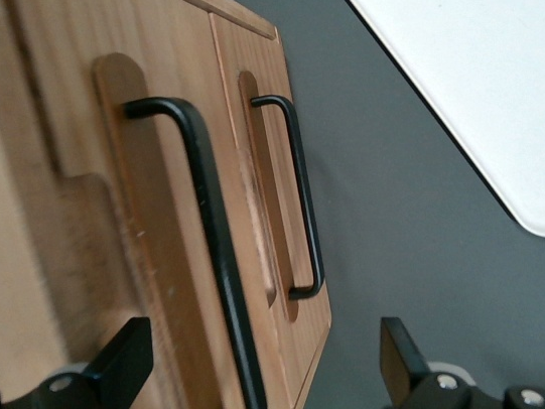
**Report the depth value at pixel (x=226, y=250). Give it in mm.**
173 mm

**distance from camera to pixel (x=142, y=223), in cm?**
16.9 cm

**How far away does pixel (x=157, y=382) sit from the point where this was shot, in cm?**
16.9 cm

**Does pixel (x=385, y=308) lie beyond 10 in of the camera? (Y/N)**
Y

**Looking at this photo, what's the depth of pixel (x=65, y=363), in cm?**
13.1 cm

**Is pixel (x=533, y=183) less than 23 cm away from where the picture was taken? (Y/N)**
N

